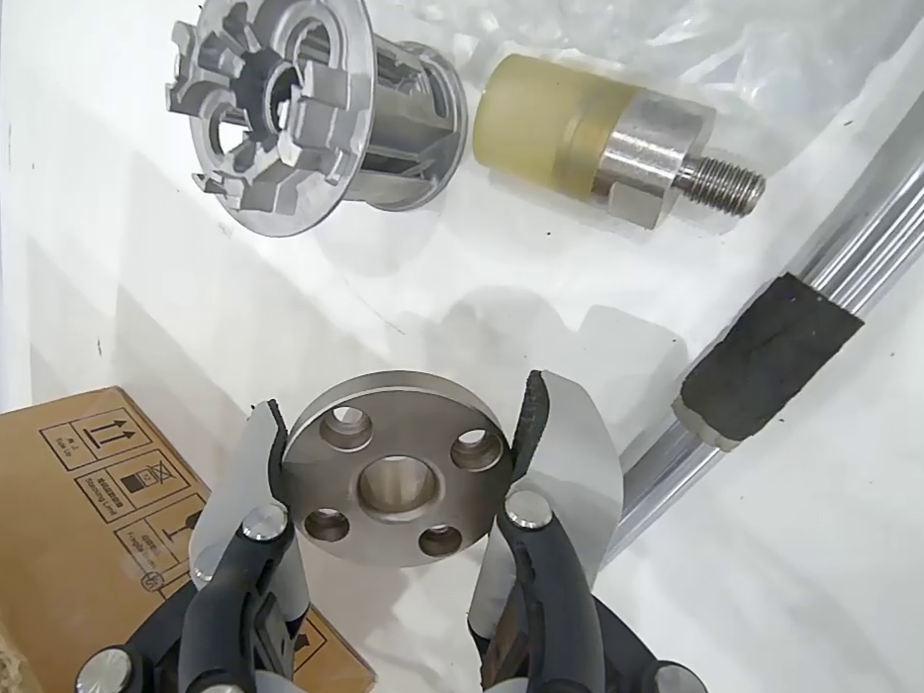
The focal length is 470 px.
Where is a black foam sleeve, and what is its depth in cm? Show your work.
Pixel: (764, 369)
Endpoints: (693, 433), (824, 296)
Size in pixels = √((824 - 693)² + (433 - 296)²) = 190 px
Physical size ≈ 3.8 cm
Depth = focal length · physical size / size in pixels = 470 · 3.8 / 190 = 9.4 cm
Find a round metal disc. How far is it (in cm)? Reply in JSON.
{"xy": [398, 484], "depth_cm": 11.4}
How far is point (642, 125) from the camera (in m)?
0.09
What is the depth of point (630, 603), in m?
0.14
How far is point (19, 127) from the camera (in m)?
0.28
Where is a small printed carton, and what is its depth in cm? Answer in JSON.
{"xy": [94, 505], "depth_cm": 23.0}
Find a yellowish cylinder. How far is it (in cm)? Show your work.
Pixel: (581, 139)
Endpoints: (480, 102), (758, 195)
Size in pixels = √((758 - 480)² + (195 - 102)²) = 293 px
Physical size ≈ 6.1 cm
Depth = focal length · physical size / size in pixels = 470 · 6.1 / 293 = 9.8 cm
